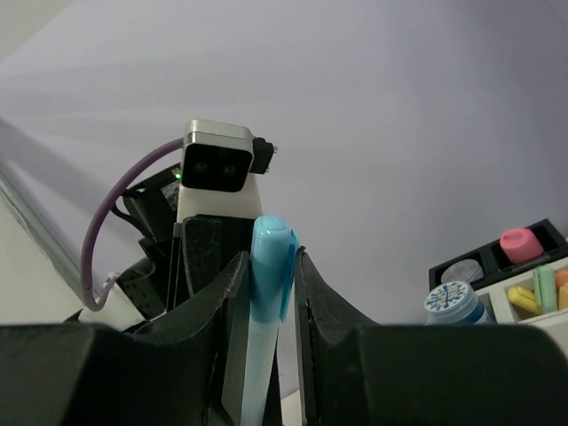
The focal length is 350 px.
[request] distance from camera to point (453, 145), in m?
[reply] Roughly 0.657 m
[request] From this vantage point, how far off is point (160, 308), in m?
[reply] Roughly 0.323 m
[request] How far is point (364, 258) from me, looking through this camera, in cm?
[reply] Roughly 70.5 cm
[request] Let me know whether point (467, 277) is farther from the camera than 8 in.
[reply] Yep
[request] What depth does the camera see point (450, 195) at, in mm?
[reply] Roughly 673 mm
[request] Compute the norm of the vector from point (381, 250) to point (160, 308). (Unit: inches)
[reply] Roughly 19.2 in
